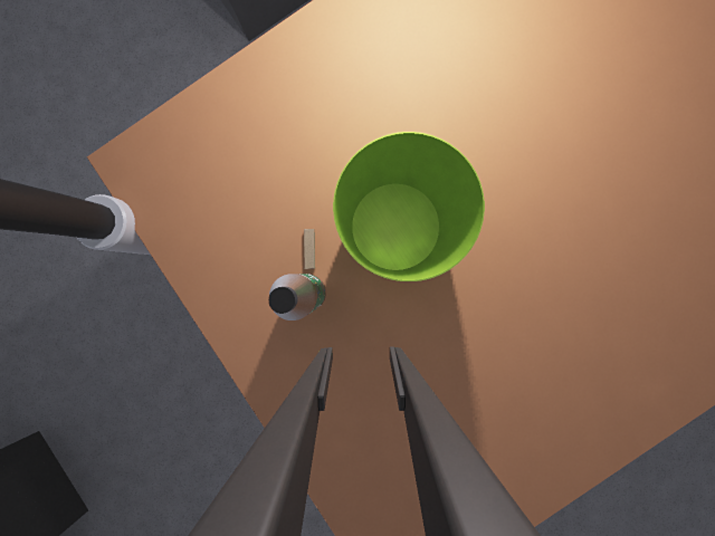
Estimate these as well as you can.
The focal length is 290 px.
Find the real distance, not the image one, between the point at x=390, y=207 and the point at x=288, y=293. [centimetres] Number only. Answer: 23.5
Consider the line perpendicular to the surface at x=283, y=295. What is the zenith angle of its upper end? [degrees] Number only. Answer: 1
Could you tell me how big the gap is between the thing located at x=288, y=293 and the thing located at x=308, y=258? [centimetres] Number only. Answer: 0.9
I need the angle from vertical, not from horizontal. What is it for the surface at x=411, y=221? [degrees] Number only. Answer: 90
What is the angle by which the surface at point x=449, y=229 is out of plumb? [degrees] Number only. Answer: 9
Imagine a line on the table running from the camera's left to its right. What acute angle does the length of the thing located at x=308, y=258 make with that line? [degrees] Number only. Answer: 89
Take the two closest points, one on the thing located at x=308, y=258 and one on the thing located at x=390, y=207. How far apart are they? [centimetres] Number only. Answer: 5.8
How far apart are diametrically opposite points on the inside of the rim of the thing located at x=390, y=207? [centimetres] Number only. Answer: 16.9
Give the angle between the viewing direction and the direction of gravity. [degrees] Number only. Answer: 2
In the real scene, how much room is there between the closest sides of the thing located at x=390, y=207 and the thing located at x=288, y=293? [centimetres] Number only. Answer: 6.3
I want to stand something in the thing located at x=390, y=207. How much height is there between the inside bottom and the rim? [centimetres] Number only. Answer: 14.0
